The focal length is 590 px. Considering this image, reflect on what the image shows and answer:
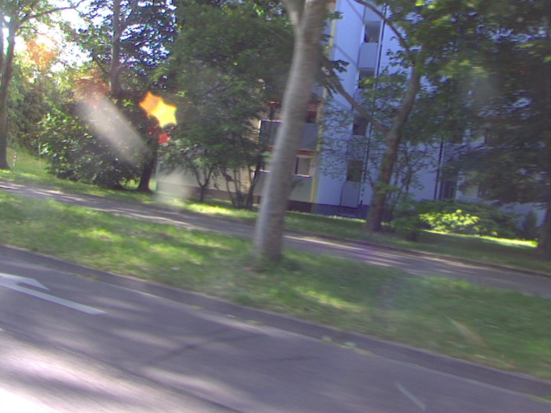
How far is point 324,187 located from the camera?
3334 centimetres

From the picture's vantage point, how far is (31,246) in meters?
9.80

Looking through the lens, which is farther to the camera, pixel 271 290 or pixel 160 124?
pixel 160 124

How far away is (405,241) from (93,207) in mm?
9306

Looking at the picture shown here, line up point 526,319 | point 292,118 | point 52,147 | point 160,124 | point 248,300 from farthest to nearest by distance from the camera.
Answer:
point 52,147 > point 160,124 > point 292,118 > point 526,319 > point 248,300

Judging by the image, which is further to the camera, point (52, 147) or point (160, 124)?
point (52, 147)

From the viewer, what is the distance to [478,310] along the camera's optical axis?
8.38 metres

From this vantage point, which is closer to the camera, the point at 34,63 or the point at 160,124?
the point at 160,124

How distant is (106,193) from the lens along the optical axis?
21804 mm

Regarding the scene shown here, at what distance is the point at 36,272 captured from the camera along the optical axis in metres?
8.79

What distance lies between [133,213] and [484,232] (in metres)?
17.7

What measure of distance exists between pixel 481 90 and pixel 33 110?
4438cm

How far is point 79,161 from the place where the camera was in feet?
84.0

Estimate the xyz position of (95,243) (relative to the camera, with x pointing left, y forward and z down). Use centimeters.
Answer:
(310, 995, 60)

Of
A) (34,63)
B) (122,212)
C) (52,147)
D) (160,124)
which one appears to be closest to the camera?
(122,212)

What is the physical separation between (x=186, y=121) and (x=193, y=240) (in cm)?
1096

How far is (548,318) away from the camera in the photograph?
861 centimetres

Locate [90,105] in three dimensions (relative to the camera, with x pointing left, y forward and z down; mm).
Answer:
(8177, 25344, -4273)

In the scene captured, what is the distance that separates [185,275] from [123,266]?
1.11m

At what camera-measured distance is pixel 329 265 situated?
10.7 m

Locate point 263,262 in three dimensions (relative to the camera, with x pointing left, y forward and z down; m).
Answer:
(0.20, 9.42, 0.86)

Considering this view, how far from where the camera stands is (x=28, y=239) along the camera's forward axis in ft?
34.5

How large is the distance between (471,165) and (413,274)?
539 cm
